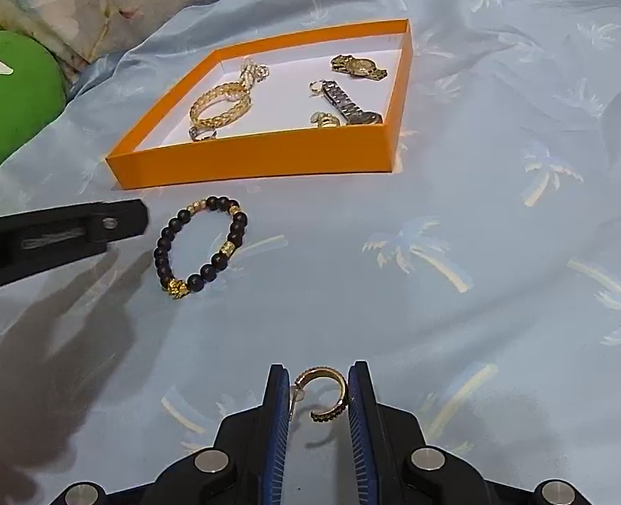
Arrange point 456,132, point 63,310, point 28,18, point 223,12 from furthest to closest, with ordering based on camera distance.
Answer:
1. point 28,18
2. point 223,12
3. point 456,132
4. point 63,310

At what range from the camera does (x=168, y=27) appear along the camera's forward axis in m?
0.49

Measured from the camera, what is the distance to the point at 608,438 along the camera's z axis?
4.25 inches

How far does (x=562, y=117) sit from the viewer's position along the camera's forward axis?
9.47 inches

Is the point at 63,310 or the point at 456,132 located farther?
the point at 456,132

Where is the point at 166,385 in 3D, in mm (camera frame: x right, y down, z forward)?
(-62, 56, 170)

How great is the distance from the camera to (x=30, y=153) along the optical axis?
0.44 m

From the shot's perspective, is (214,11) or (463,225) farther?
(214,11)

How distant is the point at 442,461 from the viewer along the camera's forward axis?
0.239ft

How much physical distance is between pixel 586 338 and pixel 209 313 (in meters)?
0.16

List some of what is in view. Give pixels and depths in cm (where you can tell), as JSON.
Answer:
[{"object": "small gold hoop earring", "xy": [325, 392]}, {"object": "tray", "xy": [248, 154], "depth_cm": 25.5}]

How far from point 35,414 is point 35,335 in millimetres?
59

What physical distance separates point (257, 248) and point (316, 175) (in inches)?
2.53

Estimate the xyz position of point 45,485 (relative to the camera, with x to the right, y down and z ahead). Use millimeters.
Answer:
(-119, 101, 142)

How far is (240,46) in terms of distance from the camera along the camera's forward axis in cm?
40.8

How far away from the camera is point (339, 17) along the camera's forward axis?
397 mm

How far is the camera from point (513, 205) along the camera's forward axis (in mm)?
197

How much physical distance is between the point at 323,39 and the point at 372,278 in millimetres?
296
